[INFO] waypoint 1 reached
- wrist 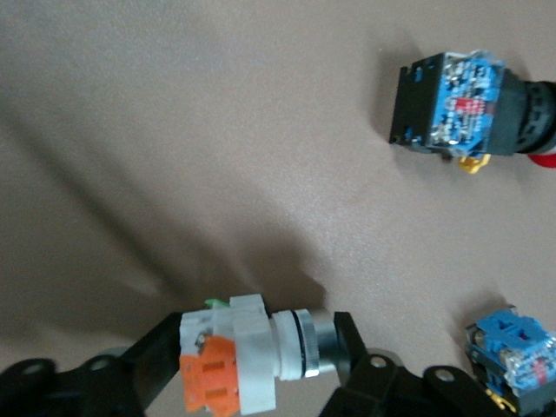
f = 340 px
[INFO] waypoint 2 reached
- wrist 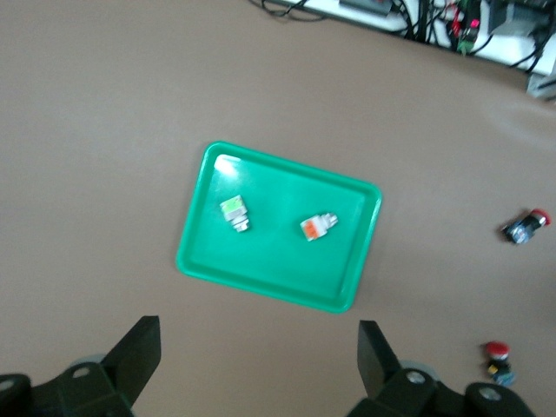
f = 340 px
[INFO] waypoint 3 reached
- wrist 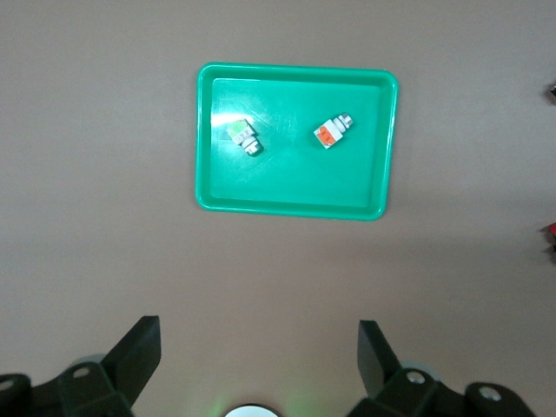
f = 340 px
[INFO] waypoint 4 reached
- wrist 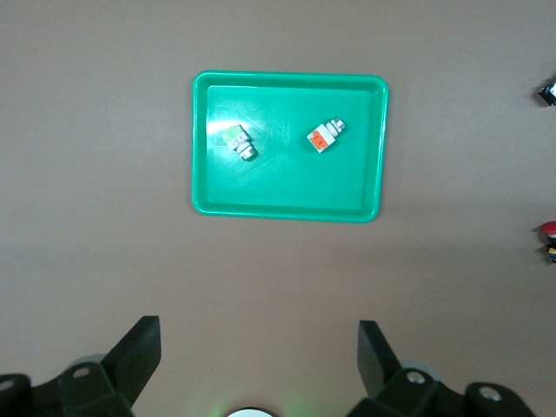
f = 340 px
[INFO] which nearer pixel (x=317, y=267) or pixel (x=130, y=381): pixel (x=130, y=381)
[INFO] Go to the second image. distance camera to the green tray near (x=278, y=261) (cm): 64.7
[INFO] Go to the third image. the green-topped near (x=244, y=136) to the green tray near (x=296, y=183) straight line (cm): 12.5
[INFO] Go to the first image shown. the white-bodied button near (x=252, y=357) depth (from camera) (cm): 12.1
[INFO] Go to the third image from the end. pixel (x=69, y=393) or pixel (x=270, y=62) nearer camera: pixel (x=69, y=393)
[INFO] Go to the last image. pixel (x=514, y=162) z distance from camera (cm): 59.8
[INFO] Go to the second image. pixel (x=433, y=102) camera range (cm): 64.6
